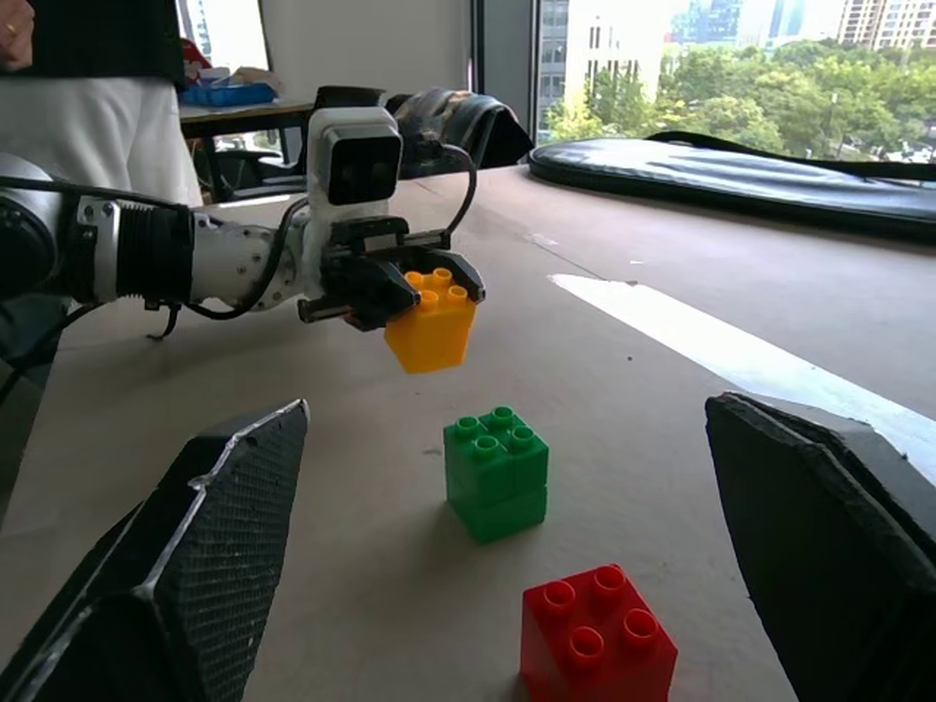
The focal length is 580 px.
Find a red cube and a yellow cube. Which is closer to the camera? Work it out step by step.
Red cube: pixel (595, 647), depth ≈ 14.7 cm
Yellow cube: pixel (427, 340), depth ≈ 29.1 cm
Comparison: 14.7 < 29.1
Closer: red cube
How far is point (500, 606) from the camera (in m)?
0.204
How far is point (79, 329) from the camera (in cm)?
41.6
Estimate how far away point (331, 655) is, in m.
0.189
